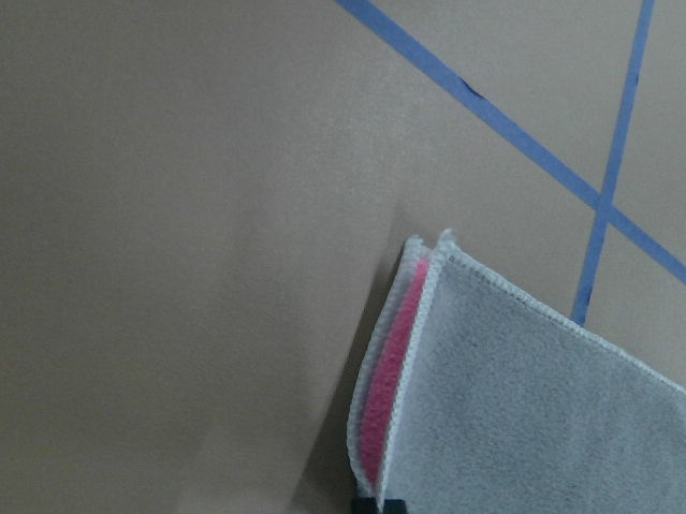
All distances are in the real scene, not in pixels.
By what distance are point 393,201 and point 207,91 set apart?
77 mm

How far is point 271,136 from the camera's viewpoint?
170 mm

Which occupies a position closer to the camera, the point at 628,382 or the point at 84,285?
the point at 84,285

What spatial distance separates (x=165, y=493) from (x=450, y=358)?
0.108 m

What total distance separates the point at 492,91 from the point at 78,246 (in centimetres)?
17.5

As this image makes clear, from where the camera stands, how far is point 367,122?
189 millimetres

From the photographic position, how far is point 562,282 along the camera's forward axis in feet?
0.754

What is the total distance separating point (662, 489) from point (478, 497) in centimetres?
12.7

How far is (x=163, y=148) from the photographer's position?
0.153 meters

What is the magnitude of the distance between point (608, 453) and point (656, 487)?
0.046 metres

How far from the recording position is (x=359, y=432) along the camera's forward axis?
0.174 m

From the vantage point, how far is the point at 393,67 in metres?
0.196

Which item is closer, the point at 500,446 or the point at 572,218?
the point at 500,446

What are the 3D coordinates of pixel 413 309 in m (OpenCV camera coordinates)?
(0.026, 0.020, 0.185)

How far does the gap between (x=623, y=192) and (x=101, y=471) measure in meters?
0.264

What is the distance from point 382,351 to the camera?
181 mm

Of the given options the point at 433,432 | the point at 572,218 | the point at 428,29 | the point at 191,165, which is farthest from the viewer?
the point at 572,218

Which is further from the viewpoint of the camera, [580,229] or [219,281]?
[580,229]

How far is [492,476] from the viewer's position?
19.9 cm

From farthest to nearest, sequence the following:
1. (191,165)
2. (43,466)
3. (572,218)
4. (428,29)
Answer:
1. (572,218)
2. (428,29)
3. (191,165)
4. (43,466)

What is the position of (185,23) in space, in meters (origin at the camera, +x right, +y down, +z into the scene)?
(-0.050, -0.075, 0.159)

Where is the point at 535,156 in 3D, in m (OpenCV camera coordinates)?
(0.088, -0.046, 0.229)

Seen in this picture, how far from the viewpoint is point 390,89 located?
0.639 ft
